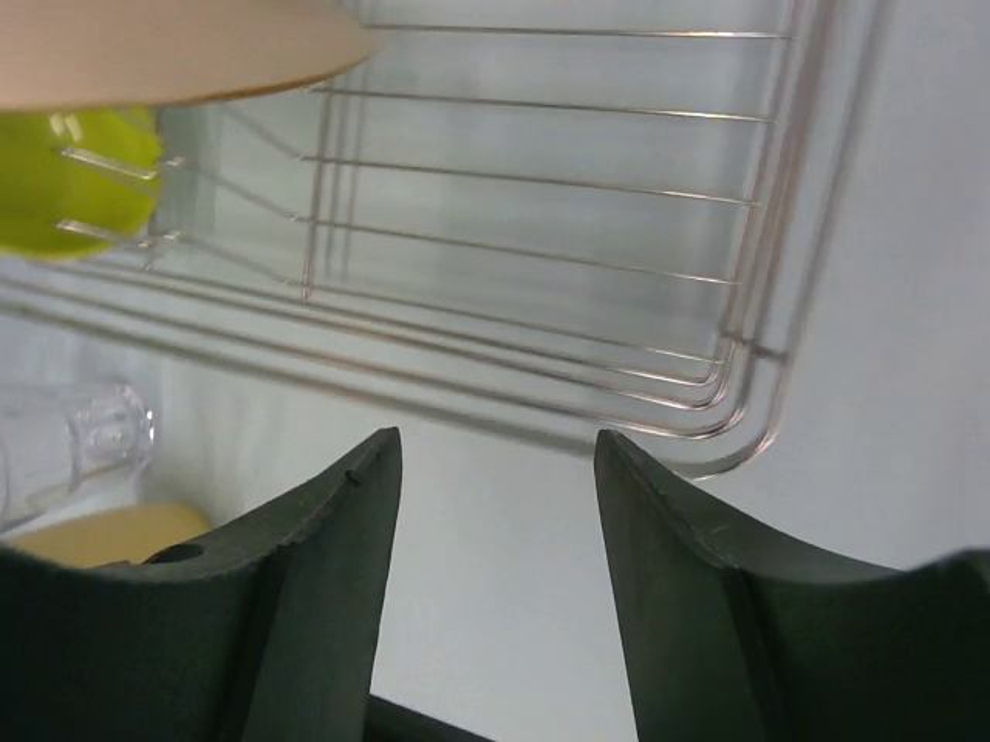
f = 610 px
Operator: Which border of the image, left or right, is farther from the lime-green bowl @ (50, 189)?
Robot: right
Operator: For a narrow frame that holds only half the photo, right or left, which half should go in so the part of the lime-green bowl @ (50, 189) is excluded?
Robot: right
